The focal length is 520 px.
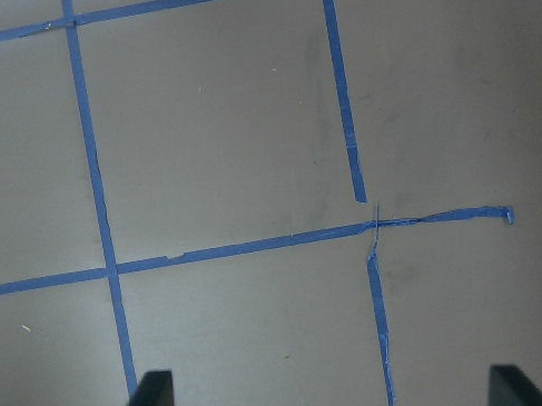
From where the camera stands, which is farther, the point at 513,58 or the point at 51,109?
the point at 51,109

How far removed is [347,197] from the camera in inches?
18.58

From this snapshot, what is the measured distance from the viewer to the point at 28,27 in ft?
1.591

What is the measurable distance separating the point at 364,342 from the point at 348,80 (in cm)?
24.1

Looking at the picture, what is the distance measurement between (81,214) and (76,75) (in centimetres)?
13.0

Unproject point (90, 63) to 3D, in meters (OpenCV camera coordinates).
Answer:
(-0.167, -0.129, 0.483)

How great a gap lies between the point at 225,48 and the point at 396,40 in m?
0.156

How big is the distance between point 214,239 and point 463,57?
0.922ft

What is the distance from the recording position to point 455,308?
1.542ft

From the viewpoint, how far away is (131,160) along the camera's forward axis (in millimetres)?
485

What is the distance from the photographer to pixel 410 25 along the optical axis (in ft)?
1.507

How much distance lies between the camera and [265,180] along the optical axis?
0.477m

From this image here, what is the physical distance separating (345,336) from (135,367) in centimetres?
20.0

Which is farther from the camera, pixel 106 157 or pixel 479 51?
pixel 106 157

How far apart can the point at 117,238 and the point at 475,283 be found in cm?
33.4

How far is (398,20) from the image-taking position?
1.509 feet

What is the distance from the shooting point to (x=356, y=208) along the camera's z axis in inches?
18.58

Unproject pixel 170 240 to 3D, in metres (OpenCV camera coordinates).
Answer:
(-0.093, 0.035, 0.486)

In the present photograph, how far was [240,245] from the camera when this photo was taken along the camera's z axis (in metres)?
0.481

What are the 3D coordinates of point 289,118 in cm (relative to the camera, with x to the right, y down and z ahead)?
(1.7, -7.8, 47.2)

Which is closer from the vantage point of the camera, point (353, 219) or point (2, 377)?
point (353, 219)
